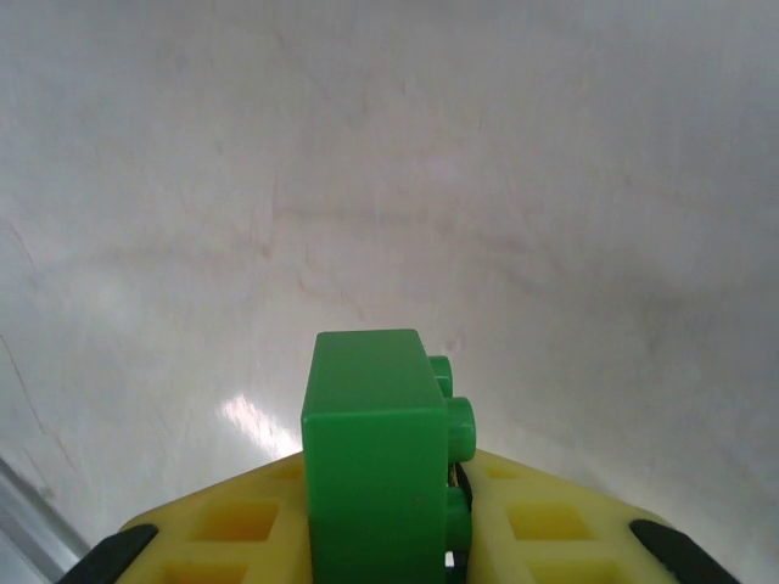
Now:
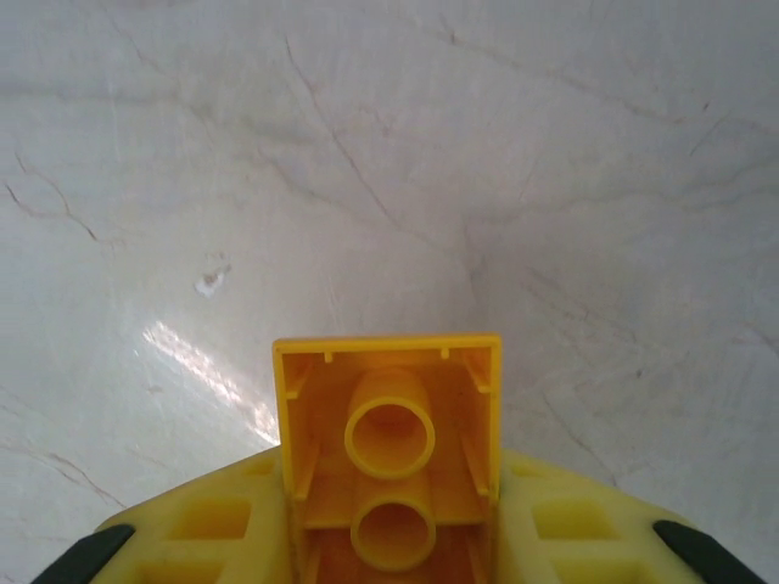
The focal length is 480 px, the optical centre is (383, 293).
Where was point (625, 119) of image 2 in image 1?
[761, 237]
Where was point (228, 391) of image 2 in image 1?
hidden
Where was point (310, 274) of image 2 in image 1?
[527, 344]
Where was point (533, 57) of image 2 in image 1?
[688, 194]
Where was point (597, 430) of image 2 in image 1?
[757, 465]
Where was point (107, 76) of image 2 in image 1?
[374, 205]
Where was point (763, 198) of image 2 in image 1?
out of view
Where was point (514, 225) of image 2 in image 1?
[680, 311]
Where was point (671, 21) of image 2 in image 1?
out of view
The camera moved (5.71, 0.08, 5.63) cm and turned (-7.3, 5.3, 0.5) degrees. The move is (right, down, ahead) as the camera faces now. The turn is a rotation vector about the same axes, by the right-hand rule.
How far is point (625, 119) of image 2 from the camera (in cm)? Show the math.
Match in image 1: (761, 237)
Lens distortion: small
Without the rotation = (761, 237) rotated by (7.3, -5.3, -0.5) degrees = (700, 176)
Shift in x = 700 - 625 = 75 px
Pixels from centre = 700 - 383 = 317 px
Depth = (focal length * move right - pixels from centre * move ahead) / shift = (480 * 5.71 - 317 * 5.63) / 75 = (2740.8 - 1784.71) / 75 = 956.09 / 75 = 12.7 cm
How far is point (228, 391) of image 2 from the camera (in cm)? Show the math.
Match in image 1: hidden, so can't triangulate
Depth by eye ≈ 13.4 cm
